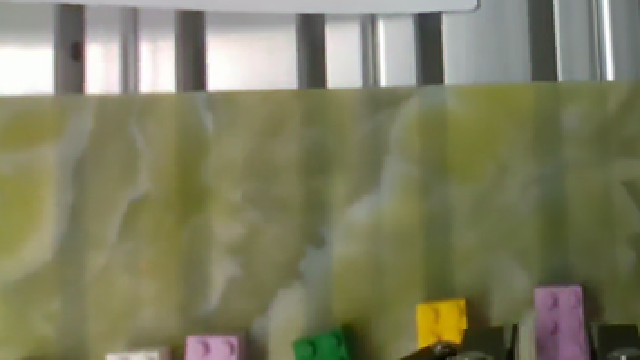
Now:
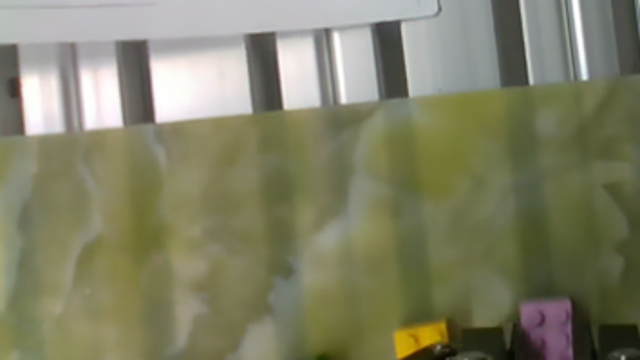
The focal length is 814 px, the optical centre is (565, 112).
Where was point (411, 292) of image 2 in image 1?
[433, 270]
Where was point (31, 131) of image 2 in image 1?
[90, 90]
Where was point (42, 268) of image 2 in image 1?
[88, 220]
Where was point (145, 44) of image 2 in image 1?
[202, 16]
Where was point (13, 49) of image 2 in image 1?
[80, 13]
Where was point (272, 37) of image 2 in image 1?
[321, 19]
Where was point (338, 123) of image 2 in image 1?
[377, 104]
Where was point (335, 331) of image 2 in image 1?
[360, 302]
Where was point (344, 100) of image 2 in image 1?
[384, 83]
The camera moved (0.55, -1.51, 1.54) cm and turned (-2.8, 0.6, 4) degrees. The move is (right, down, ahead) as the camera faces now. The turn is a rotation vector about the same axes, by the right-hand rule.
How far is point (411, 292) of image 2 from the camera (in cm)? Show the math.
In image 1: (433, 270)
Lens distortion: small
With the camera's turn undone = (433, 270) rotated by (2.8, -0.6, -4) degrees = (435, 238)
Disparity in y = 238 − 292 = -54 px
Pixels from centre = 238 − 112 = 126 px
Depth = (focal length × move down − pixels from centre × move ahead) ÷ disparity = (814 × (-1.51) − 126 × 1.54) ÷ (-54) = (-1229.14 − 194.04) ÷ (-54) = -1423.18 ÷ (-54) = 26.4 cm
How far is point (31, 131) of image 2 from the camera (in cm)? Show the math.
In image 1: (90, 90)
Lens distortion: small
With the camera's turn undone = (90, 90) rotated by (2.8, -0.6, -4) degrees = (76, 84)
Disparity in y = 84 − 131 = -47 px
Pixels from centre = 84 − 112 = -28 px
Depth = (focal length × move down − pixels from centre × move ahead) ÷ disparity = (814 × (-1.51) − (-28) × 1.54) ÷ (-47) = (-1229.14 − (-43.12)) ÷ (-47) = -1186.02 ÷ (-47) = 25.2 cm
